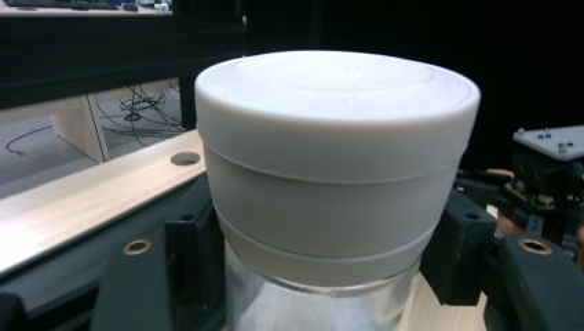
camera range to pixel (190, 162):
50 centimetres
depth reading for pixel (441, 80):
7 centimetres
farthest of pixel (174, 119) and pixel (61, 206):
pixel (174, 119)
camera range to pixel (54, 235):
34 centimetres
